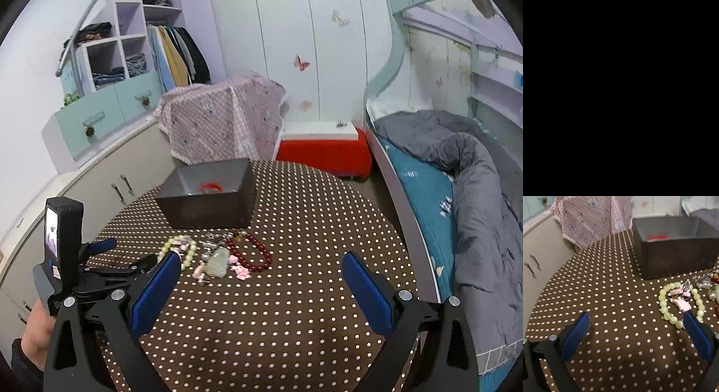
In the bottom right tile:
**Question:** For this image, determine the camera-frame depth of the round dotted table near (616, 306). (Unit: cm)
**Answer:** 15.6 cm

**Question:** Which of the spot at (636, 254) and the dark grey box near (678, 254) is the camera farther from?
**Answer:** The spot at (636, 254)

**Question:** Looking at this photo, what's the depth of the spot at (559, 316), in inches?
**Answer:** 6.2 in

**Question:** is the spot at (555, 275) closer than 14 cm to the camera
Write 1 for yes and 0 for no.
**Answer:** 0

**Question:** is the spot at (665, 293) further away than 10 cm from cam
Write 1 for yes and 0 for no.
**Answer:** 1

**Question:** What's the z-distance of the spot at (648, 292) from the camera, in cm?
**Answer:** 16.1 cm

